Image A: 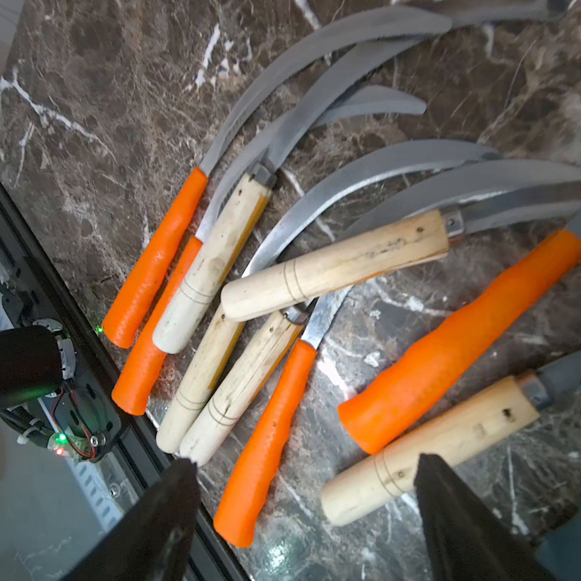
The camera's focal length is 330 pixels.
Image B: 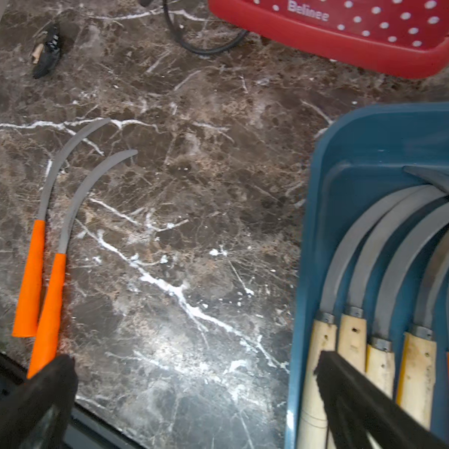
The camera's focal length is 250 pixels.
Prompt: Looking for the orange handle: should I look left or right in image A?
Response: right

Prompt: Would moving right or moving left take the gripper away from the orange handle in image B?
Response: right

